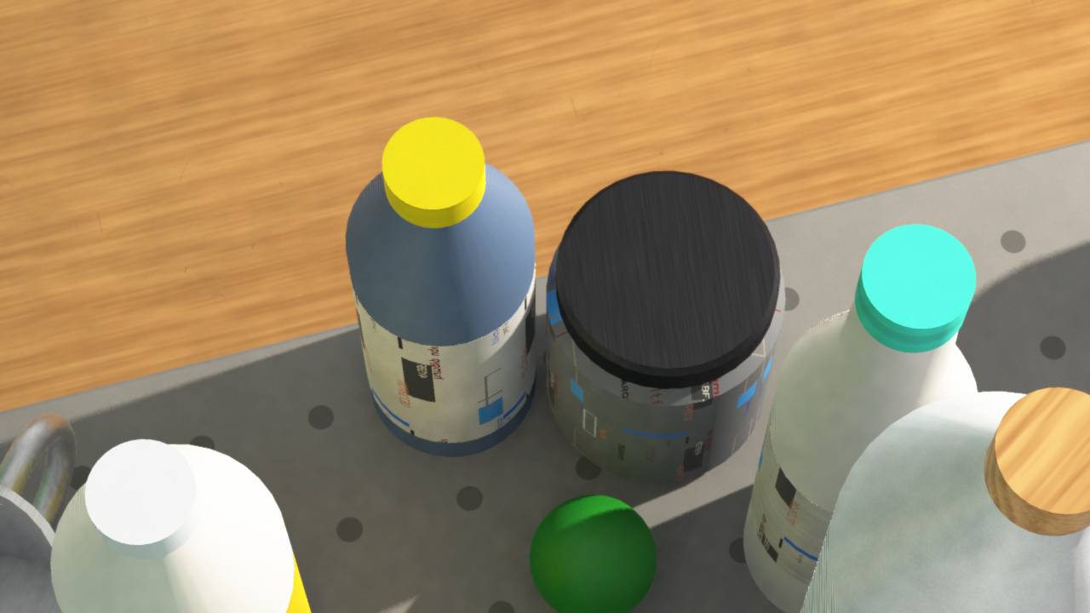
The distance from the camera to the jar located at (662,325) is 81.9 cm.
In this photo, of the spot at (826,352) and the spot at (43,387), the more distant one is the spot at (43,387).
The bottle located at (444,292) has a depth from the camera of 78.8 cm.
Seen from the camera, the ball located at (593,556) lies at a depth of 85.1 cm.
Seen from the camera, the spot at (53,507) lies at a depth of 87.7 cm.
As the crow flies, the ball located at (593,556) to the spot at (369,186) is 14.5 cm.
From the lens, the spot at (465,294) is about 79.1 cm away.
